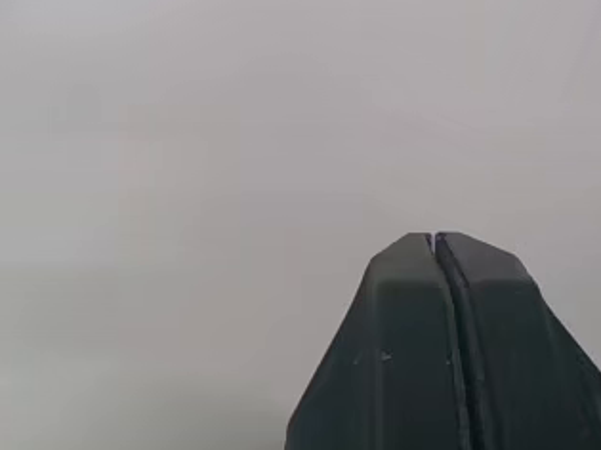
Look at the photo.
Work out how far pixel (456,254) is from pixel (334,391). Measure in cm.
2.3
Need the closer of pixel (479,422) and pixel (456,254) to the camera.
pixel (479,422)
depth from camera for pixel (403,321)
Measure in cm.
6.8
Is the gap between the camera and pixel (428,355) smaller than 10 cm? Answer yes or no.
Yes.
